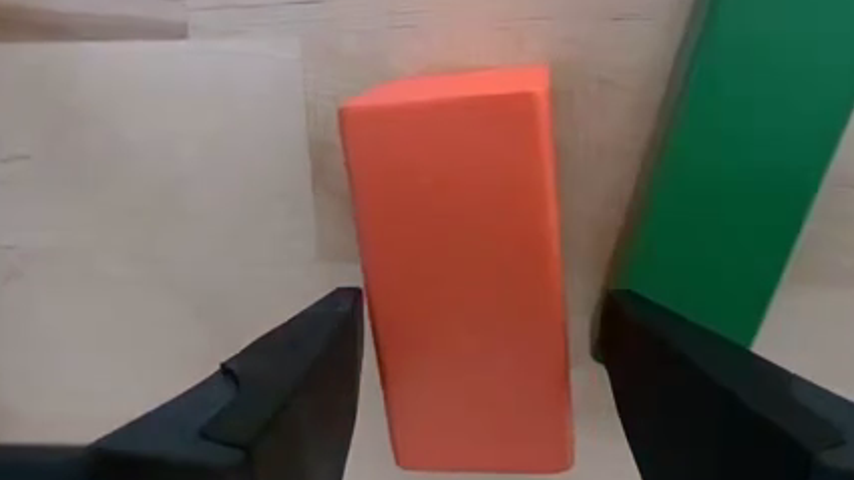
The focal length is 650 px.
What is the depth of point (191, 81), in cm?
12.4
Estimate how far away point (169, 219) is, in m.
0.14
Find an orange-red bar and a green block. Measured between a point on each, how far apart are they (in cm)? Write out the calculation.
Orange-red bar: pixel (463, 260), depth ≈ 8.8 cm
Green block: pixel (776, 121), depth ≈ 9.6 cm
Difference in the image plane ≈ 5.1 cm
Depth difference = 9.6 - 8.8 = 0.8 cm
Distance = √(difference in the image plane² + depth difference²) = √(5.1² + 0.8²) = 5.2 cm
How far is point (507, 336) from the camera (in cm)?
9.0
